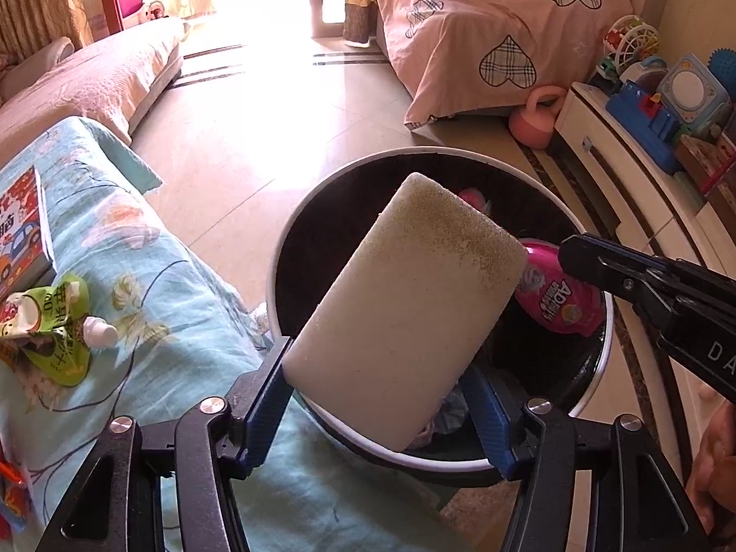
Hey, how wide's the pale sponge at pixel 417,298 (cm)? 4.7 cm
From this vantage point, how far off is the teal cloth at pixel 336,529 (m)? 0.112 m
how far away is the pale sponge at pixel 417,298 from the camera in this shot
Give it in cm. 9.5 cm
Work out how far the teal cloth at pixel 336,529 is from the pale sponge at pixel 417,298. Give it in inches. 4.6 in
